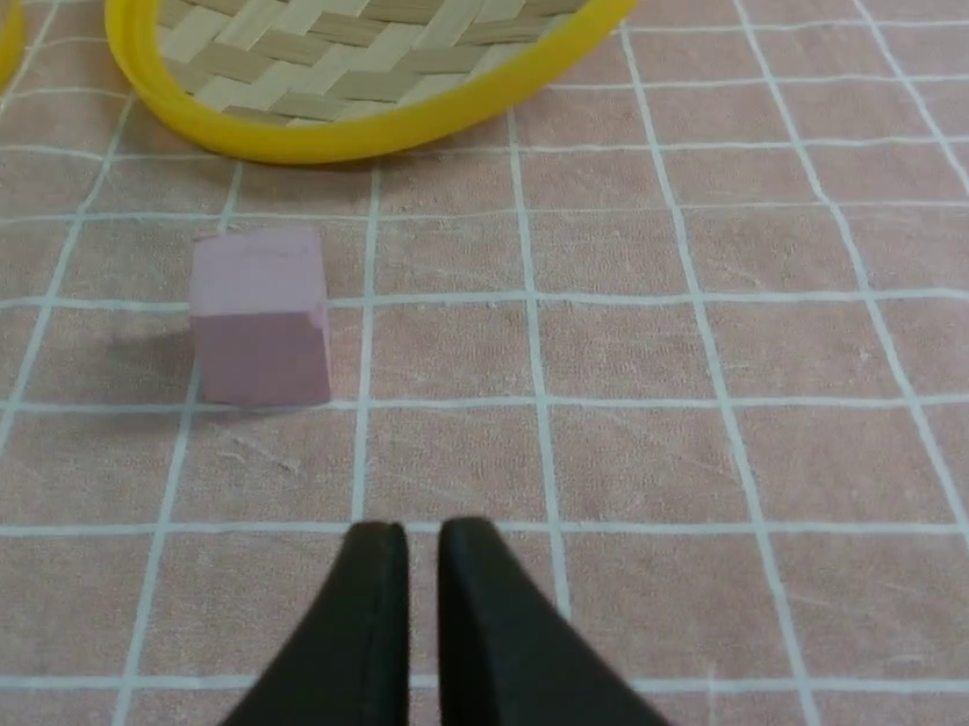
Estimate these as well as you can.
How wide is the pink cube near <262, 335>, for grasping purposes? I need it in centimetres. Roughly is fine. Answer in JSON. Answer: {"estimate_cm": 3}
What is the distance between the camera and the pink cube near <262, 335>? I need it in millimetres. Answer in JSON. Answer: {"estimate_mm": 267}
